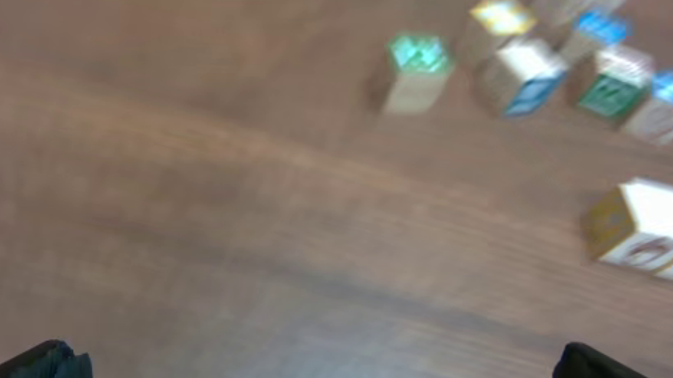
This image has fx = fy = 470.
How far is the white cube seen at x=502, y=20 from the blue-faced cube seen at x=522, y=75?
A string stretched from the white cube seen at x=502, y=20 to the blue-faced cube seen at x=522, y=75 would measure 5.4cm.
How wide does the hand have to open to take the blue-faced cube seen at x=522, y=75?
The breadth of the blue-faced cube seen at x=522, y=75 is about 4.6cm.
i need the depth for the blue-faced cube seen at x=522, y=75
From where the picture was taken, the blue-faced cube seen at x=522, y=75 is about 27.0cm away.
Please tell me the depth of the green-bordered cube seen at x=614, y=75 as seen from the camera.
From the lens, the green-bordered cube seen at x=614, y=75 is about 29.1cm away.
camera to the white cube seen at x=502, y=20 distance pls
Measured from the camera, the white cube seen at x=502, y=20 is 30.1cm away.
